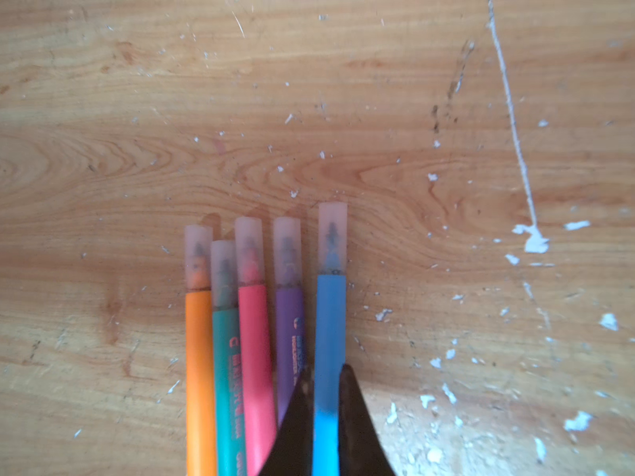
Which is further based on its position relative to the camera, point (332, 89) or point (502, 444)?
point (332, 89)

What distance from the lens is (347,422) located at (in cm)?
7.1

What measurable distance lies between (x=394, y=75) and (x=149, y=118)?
6.66 inches

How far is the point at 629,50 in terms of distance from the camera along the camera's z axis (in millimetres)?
138

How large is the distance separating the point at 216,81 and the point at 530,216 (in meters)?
0.207

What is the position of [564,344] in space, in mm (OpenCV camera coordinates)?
(116, 47, 126)

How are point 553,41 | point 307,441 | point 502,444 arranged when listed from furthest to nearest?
point 553,41 → point 502,444 → point 307,441

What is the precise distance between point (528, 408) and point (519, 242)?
73 mm

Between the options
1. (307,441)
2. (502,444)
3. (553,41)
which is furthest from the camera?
(553,41)

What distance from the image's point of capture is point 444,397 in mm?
132

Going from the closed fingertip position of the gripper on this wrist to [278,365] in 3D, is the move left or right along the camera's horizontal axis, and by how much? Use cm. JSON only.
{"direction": "left", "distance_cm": 2.0}

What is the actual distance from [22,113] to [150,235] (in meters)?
0.160

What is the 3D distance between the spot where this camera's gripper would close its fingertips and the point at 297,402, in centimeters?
2.0

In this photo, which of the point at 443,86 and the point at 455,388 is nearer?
the point at 455,388

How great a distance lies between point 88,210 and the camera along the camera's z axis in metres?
0.187

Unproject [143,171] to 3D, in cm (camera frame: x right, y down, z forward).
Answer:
(-11.9, -4.3, 18.3)

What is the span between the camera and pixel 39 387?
17.3 centimetres

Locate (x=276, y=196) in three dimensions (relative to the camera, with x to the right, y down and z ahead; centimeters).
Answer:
(-2.5, -2.4, 16.3)

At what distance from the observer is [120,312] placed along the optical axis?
0.560 feet

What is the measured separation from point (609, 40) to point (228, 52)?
227 millimetres

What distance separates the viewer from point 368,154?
6.13 inches

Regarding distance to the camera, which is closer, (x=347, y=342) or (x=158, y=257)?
(x=347, y=342)

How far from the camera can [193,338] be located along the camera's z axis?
14.4 cm

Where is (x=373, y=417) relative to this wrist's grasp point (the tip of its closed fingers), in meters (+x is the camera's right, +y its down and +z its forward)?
(0.028, 0.036, 0.041)

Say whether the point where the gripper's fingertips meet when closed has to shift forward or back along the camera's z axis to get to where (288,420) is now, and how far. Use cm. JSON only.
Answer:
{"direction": "back", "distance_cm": 2.5}

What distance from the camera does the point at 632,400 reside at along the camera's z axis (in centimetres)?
11.8

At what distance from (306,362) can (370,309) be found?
0.042 m
